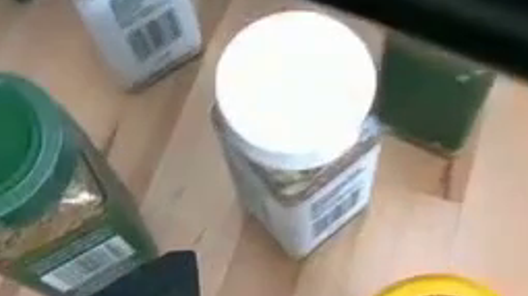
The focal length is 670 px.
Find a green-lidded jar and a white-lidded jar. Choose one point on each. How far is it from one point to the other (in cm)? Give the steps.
Green-lidded jar: pixel (9, 174), depth ~ 17.5 cm
White-lidded jar: pixel (295, 85), depth ~ 18.6 cm
Gap in the image plane ~ 7.9 cm
Depth gap = 18.6 - 17.5 = 1.1 cm
Straight-line distance = sqrt(gap in the image plane**2 + depth gap**2) = sqrt(7.9**2 + 1.1**2) = 8.0 cm
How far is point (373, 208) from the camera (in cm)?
28.7
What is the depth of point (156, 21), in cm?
27.1
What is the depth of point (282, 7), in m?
0.325
